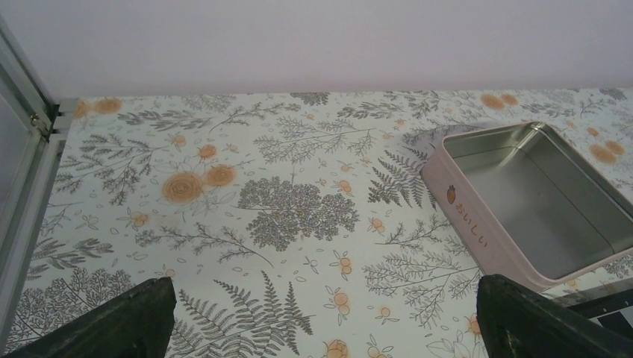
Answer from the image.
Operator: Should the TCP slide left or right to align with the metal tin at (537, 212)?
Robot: right
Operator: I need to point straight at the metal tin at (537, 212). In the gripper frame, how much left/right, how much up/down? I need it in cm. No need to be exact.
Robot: 27 centimetres to the right; 14 centimetres down
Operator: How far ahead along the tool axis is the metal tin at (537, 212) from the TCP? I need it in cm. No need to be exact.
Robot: 28 centimetres
